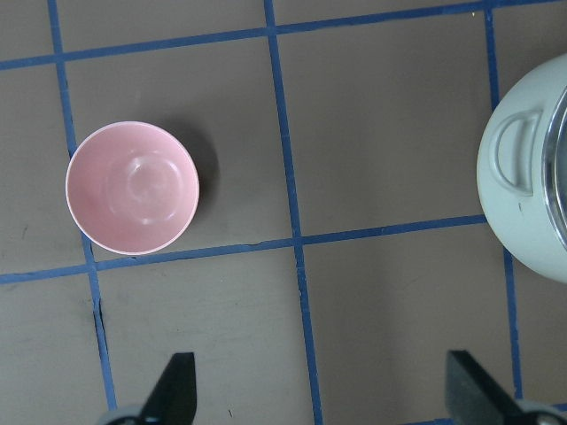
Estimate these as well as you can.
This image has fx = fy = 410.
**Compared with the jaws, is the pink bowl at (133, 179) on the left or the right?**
Left

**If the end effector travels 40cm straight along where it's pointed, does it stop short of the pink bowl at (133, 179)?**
Nope

